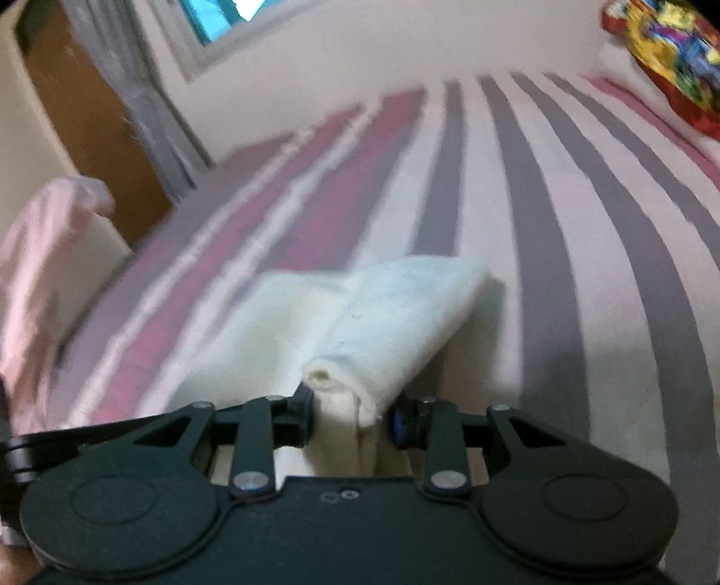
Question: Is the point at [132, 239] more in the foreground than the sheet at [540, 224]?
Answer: No

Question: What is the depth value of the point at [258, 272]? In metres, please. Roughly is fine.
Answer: ~0.40 m

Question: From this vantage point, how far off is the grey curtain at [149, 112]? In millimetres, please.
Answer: ~953 mm

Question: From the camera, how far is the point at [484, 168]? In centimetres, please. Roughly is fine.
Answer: ~38 cm

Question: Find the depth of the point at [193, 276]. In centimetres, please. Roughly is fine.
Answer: ~47 cm

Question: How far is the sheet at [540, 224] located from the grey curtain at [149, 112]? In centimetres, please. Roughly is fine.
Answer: ~136 cm

